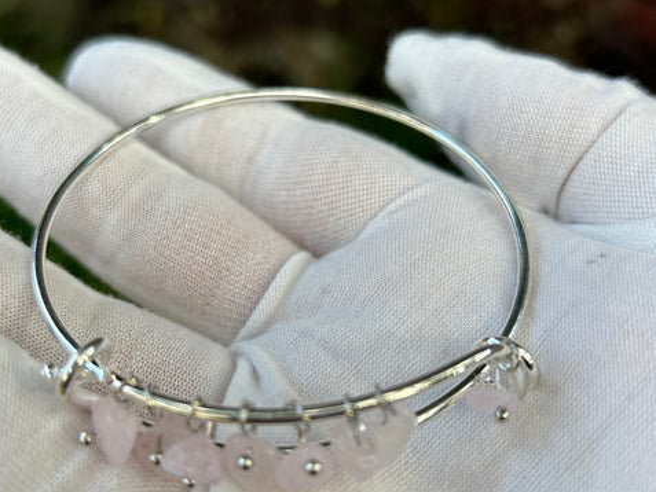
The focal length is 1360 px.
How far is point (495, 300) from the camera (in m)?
0.19
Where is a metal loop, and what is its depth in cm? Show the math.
Location: (333, 406)
Opposite edges: (32, 261), (523, 298)
Span in the image = √((523 − 32)² + (298 − 261)²) = 492 px
Physical span ≈ 6.4 cm
Distance = focal length × physical span ÷ span in the image = 1360 × 6.4 ÷ 492 = 17.7 cm
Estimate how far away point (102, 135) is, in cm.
21.2
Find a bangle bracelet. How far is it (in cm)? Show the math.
Location: (238, 430)
Opposite edges: (52, 381), (523, 348)
Span in the image = √((523 − 52)² + (381 − 348)²) = 472 px
Physical span ≈ 6.0 cm
Distance = focal length × physical span ÷ span in the image = 1360 × 6.0 ÷ 472 = 17.3 cm
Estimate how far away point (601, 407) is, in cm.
17.6
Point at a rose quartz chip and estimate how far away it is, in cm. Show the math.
Location: (372, 441)
Opposite edges: (337, 459), (416, 421)
Span in the image = √((416 − 337)² + (459 − 421)²) = 88 px
Physical span ≈ 1.1 cm
Distance = focal length × physical span ÷ span in the image = 1360 × 1.1 ÷ 88 = 17.0 cm
